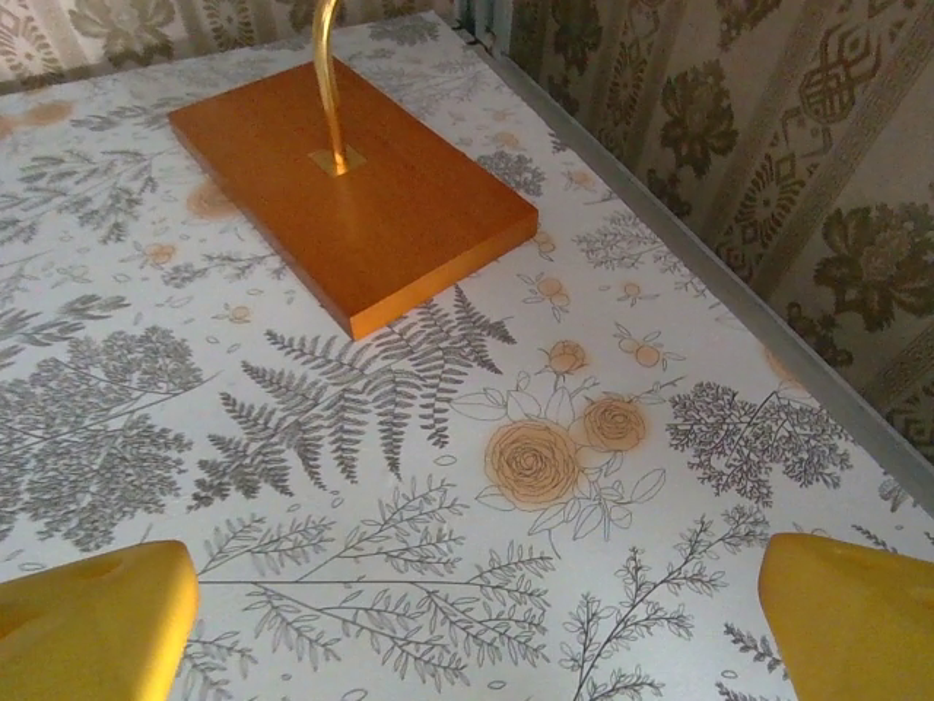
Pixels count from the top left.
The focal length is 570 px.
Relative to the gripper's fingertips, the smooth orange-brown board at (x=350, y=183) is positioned 66 mm to the left, 22 mm up and 256 mm forward.
